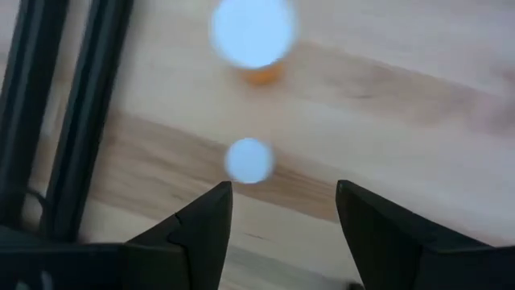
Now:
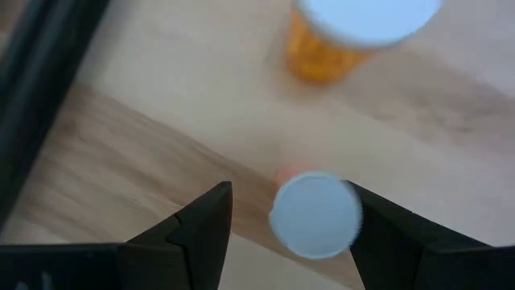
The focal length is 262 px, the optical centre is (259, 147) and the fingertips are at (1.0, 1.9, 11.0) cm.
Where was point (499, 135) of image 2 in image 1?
[392, 96]
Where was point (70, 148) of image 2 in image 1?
[115, 152]
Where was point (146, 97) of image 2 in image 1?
[159, 112]
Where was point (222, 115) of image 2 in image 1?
[212, 117]
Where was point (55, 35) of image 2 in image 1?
[94, 84]
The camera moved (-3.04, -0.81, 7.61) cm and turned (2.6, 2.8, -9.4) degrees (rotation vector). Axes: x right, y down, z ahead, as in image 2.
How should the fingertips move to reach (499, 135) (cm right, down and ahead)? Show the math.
Match in image 1: (392, 96)
Lens distortion: small
Corrected for the turn = (392, 96) rotated by (-2.6, -2.8, 9.4) degrees = (381, 130)
Parallax in x = 381 - 499 = -118 px
Pixels from centre = 381 - 259 = 122 px
Depth = (focal length × move right - pixels from centre × move ahead) / parallax = (262 × (-3.04) - 122 × 7.61) / (-118) = (-796.48 - 928.42) / (-118) = -1724.9 / (-118) = 14.6 cm
Right of the camera ≈ 13.6 cm
Down from the camera ≈ -0.7 cm
From the fingertips = (right, down, depth) - fingertips = (13.6, -0.7, 14.6) - (1.0, 1.9, 11.0) = (12.6, -2.6, 3.6) cm
Between the fingers? no
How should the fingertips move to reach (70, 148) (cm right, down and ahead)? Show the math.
Match in image 1: (115, 152)
Lens distortion: small
Corrected for the turn = (115, 152) rotated by (-2.6, -2.8, 9.4) degrees = (98, 139)
Parallax in x = 98 - 70 = 28 px
Pixels from centre = 98 - 259 = -161 px
Depth = (focal length × move right - pixels from centre × move ahead) / parallax = (262 × (-3.04) - (-161) × 7.61) / 28 = (-796.48 - (-1225.21)) / 28 = 428.73 / 28 = 15.3 cm
Right of the camera ≈ -11.3 cm
Down from the camera ≈ 0.1 cm
From the fingertips = (right, down, depth) - fingertips = (-11.3, 0.1, 15.3) - (1.0, 1.9, 11.0) = (-12.3, -1.8, 4.3) cm
Between the fingers? no
